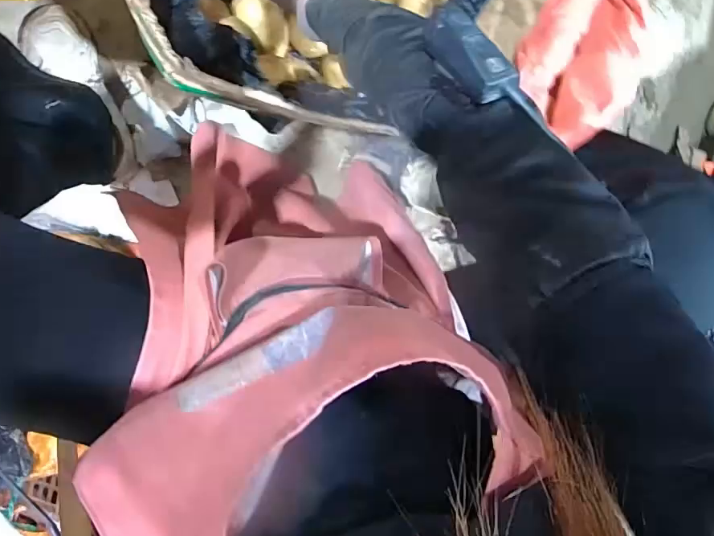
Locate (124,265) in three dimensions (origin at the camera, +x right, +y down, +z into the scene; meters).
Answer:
(-0.191, 0.001, 0.377)

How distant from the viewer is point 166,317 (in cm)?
37.2

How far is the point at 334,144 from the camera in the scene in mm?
740

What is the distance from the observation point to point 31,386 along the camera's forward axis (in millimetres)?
290

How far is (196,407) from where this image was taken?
26.9cm

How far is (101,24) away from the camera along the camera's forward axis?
1.773 ft

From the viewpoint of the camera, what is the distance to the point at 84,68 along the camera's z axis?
0.50m

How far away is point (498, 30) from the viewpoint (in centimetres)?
51.3

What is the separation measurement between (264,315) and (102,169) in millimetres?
312

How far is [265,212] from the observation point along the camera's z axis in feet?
2.25

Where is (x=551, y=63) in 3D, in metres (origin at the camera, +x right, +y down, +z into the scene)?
(0.204, -0.187, 0.433)

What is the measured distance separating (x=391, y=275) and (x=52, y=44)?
49.3 centimetres

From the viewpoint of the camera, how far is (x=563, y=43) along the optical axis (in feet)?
1.43

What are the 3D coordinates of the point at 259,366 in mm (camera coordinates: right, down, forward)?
(-57, 61, 292)

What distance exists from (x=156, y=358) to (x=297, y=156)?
427 millimetres
